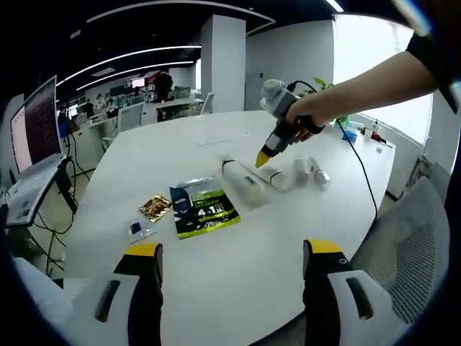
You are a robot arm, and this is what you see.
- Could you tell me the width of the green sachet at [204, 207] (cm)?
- 11.7 centimeters.
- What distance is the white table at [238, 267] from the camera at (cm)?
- 19.3 centimeters.
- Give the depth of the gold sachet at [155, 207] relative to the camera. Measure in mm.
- 287 millimeters.
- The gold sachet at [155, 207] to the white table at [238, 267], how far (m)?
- 0.207 meters.
